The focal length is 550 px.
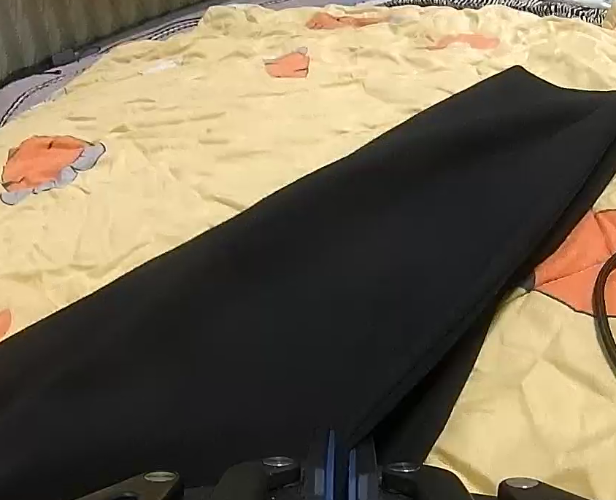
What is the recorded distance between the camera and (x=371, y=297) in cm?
20.3

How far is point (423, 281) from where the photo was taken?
0.209 meters

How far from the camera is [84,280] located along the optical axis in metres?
0.277

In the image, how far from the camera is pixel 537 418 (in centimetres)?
16.1

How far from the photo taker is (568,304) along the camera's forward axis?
0.205 meters

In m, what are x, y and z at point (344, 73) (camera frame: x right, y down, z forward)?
(0.032, -0.167, 0.496)

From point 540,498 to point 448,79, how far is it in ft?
1.362

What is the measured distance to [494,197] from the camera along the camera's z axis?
10.05 inches

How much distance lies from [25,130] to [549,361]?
63.4cm

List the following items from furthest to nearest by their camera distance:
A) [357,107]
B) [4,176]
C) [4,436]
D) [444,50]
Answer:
1. [444,50]
2. [4,176]
3. [357,107]
4. [4,436]

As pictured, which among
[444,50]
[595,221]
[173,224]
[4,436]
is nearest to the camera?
[4,436]

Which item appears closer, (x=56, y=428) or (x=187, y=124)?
(x=56, y=428)

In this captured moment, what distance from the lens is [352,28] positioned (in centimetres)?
71.5

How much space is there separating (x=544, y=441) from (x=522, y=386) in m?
0.025

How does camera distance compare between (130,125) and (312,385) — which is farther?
(130,125)

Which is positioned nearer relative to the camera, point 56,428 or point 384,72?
point 56,428

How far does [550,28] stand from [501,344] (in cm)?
59.8

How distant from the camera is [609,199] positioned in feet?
0.854

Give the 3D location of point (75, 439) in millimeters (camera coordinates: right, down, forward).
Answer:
(-77, 59, 158)

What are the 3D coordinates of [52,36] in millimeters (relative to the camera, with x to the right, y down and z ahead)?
(-670, -574, 1244)

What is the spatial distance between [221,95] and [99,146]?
0.127 meters

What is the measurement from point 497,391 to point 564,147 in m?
0.183

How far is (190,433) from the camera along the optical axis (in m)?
0.159
